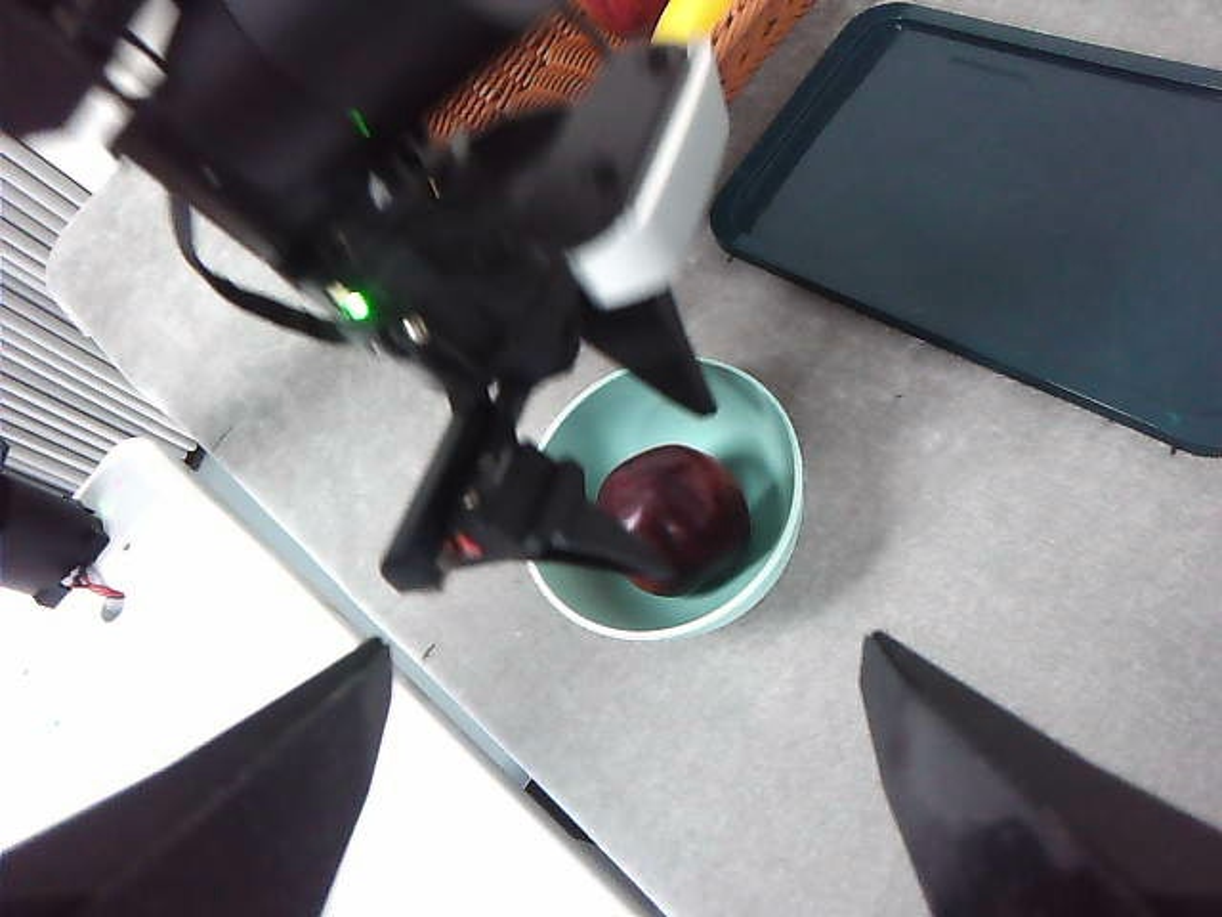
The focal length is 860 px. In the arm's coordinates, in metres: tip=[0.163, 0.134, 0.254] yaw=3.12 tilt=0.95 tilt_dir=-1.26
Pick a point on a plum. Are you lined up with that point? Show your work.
Plum: pixel (673, 495)
Spot straight below the gripper: (893, 830)
Error right in the picture ≈ -0.056 m
Error up in the picture ≈ 0.114 m
Picture right, in the arm's axes = (cos(yaw), sin(yaw)) = (cos(3.12), sin(3.12)) = (-1.000, 0.022)
Picture up, in the arm's axes = (-sin(yaw), cos(yaw)) = (-0.022, -1.000)
Move = error right * picture right + error up * picture up = -0.056 * (-1.000, 0.022) + 0.114 * (-0.022, -1.000) = (0.053, -0.115) m
Goal = tip + move = (0.163, 0.134) + (0.053, -0.115) = (0.216, 0.019) m
Length of the move = sqrt(0.053^2 + (-0.115)^2) = 0.127 m
Lined up (within 0.02 m)? 0.127 >= 0.02, so no
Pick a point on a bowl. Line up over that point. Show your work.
Bowl: pixel (617, 419)
Spot straight below the gripper: (893, 830)
Error right in the picture ≈ -0.090 m
Error up in the picture ≈ 0.167 m
Picture right, in the arm's axes = (cos(yaw), sin(yaw)) = (cos(3.12), sin(3.12)) = (-1.000, 0.022)
Picture up, in the arm's axes = (-sin(yaw), cos(yaw)) = (-0.022, -1.000)
Move = error right * picture right + error up * picture up = -0.090 * (-1.000, 0.022) + 0.167 * (-0.022, -1.000) = (0.086, -0.169) m
Goal = tip + move = (0.163, 0.134) + (0.086, -0.169) = (0.249, -0.035) m
Length of the move = sqrt(0.086^2 + (-0.169)^2) = 0.190 m
Lined up before moving (within 0.02 m)? 0.190 >= 0.02, so no
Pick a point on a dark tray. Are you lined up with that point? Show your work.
Dark tray: pixel (1003, 190)
Spot straight below the gripper: (893, 830)
Error right in the picture ≈ 0.087 m
Error up in the picture ≈ 0.262 m
Picture right, in the arm's axes = (cos(yaw), sin(yaw)) = (cos(3.12), sin(3.12)) = (-1.000, 0.022)
Picture up, in the arm's axes = (-sin(yaw), cos(yaw)) = (-0.022, -1.000)
Move = error right * picture right + error up * picture up = 0.087 * (-1.000, 0.022) + 0.262 * (-0.022, -1.000) = (-0.093, -0.260) m
Goal = tip + move = (0.163, 0.134) + (-0.093, -0.260) = (0.070, -0.126) m
Length of the move = sqrt((-0.093)^2 + (-0.260)^2) = 0.276 m
Lined up (within 0.02 m)? 0.276 >= 0.02, so no
